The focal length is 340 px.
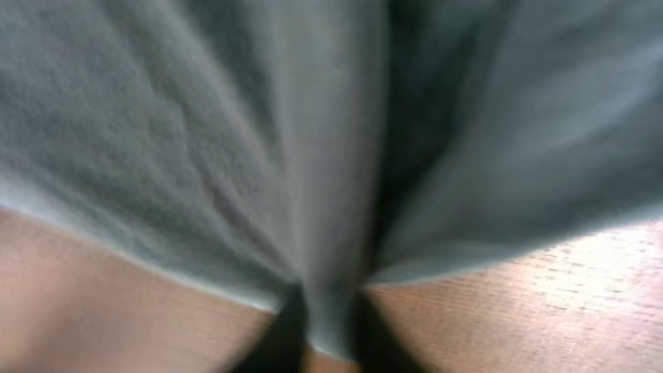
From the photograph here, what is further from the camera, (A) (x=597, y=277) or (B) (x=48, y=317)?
(B) (x=48, y=317)

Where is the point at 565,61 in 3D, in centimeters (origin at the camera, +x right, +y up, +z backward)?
(4.9, 2.6, -6.9)

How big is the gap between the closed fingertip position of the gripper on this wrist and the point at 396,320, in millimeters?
30

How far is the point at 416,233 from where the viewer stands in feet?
0.312

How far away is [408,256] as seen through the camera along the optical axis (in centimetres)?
9.8

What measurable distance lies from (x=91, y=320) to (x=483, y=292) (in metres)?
0.194

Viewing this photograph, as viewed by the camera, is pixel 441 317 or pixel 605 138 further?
pixel 441 317

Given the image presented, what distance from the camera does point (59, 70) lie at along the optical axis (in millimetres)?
107

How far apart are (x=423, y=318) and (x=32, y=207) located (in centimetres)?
15.9

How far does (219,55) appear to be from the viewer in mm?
92

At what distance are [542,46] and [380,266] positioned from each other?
0.226 ft

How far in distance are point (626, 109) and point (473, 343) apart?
7.8cm

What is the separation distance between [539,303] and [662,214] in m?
0.036

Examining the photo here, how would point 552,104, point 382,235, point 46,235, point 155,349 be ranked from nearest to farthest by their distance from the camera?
point 552,104 < point 382,235 < point 46,235 < point 155,349

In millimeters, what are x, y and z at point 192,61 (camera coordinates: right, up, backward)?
(-39, 35, -96)

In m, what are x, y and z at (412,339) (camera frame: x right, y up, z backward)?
(0.029, -0.053, -0.115)

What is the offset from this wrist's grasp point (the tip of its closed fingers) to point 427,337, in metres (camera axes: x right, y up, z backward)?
(0.033, -0.016, -0.017)

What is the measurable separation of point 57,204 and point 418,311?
14.2 centimetres

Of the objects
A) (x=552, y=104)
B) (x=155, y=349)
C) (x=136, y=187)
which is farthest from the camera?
(x=155, y=349)

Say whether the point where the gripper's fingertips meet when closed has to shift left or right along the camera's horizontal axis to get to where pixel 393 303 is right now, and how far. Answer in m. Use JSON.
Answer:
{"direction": "right", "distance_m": 0.021}

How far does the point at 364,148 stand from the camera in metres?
0.091

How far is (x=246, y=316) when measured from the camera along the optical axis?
0.444ft

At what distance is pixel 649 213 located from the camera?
0.073 metres

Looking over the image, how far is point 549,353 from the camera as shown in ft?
0.331

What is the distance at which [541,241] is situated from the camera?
8.4 centimetres

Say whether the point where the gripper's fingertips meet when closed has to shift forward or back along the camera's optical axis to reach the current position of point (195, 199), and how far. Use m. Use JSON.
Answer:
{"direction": "forward", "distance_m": 0.022}

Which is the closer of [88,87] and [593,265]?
[593,265]
